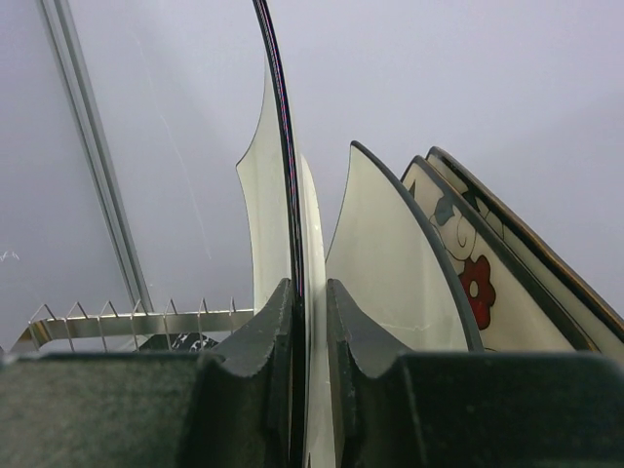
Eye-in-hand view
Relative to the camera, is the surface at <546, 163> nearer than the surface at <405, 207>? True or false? False.
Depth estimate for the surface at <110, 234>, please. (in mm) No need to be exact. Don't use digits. Seven hundred seventy millimetres.
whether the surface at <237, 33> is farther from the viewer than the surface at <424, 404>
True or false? True.
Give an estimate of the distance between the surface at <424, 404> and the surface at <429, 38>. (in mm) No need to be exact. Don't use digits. Four hundred ten millimetres.
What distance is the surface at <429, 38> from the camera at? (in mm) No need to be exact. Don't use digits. Three hundred seventy millimetres.
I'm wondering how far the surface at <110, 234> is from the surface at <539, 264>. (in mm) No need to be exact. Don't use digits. Seven hundred ninety-five millimetres.
